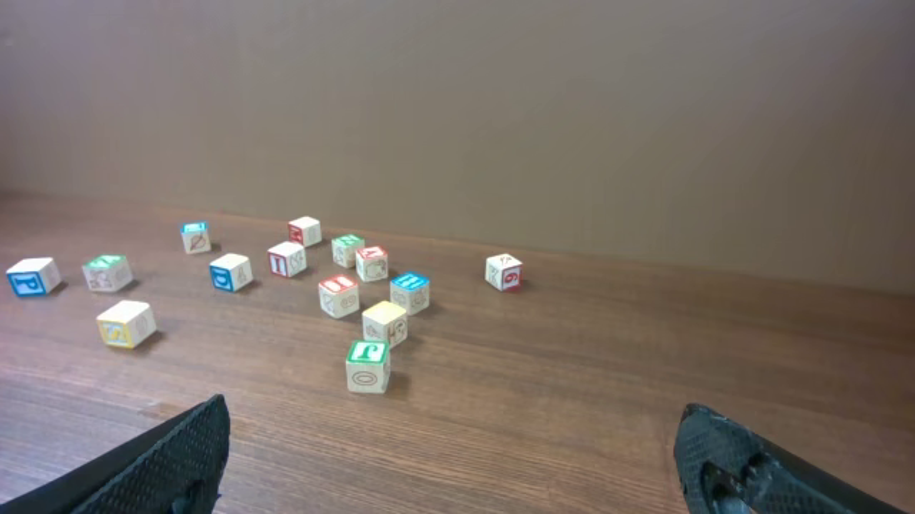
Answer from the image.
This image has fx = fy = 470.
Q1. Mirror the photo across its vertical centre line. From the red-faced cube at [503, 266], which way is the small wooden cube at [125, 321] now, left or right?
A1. Right.

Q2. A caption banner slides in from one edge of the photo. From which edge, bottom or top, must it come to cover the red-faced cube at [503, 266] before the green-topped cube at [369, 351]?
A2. Top.

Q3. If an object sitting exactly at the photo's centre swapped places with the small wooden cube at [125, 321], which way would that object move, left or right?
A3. Left.

